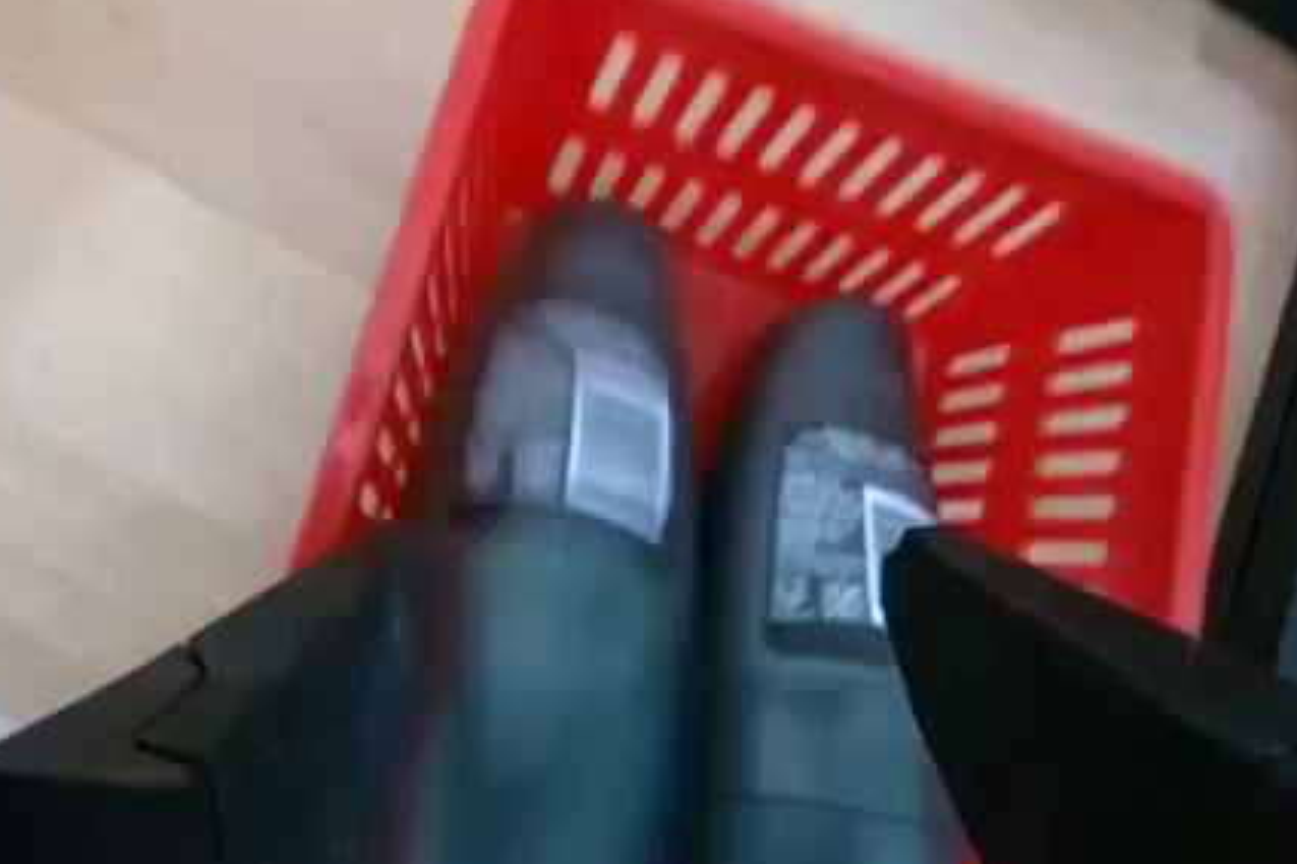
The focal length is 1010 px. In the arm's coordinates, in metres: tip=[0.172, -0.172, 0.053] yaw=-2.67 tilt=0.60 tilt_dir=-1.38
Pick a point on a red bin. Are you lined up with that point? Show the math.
Red bin: at (1097, 294)
Spot straight below the gripper: (617, 570)
Gap right in the image ≈ 0.076 m
Gap up in the image ≈ 0.042 m
Image right, in the arm's axes = (cos(yaw), sin(yaw)) = (cos(-2.67), sin(-2.67)) = (-0.891, -0.454)
Image up, in the arm's axes = (-sin(yaw), cos(yaw)) = (0.454, -0.891)
Move = gap right × image right + gap up × image up = 0.076 × (-0.891, -0.454) + 0.042 × (0.454, -0.891) = (-0.049, -0.072) m
Target = tip + move = (0.172, -0.172) + (-0.049, -0.072) = (0.123, -0.244) m
Length of the move = √((-0.049)² + (-0.072)²) = 0.087 m
Lined up (within 0.02 m)? 0.087 ≥ 0.02, so no
